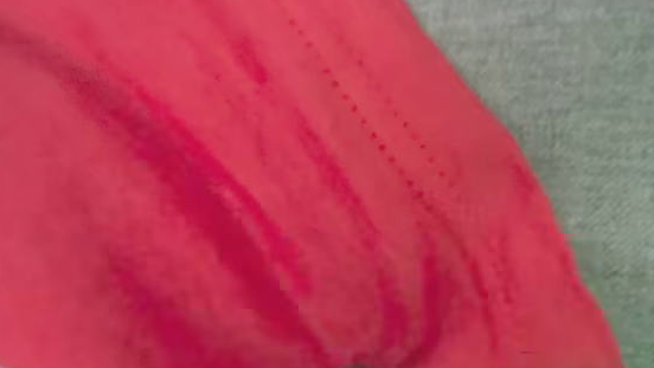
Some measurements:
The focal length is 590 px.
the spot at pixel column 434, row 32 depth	4.4 inches
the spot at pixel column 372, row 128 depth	3.9 inches
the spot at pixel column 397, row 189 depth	3.8 inches
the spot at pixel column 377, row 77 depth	4.1 inches
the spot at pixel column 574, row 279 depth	3.5 inches
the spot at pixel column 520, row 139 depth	4.0 inches
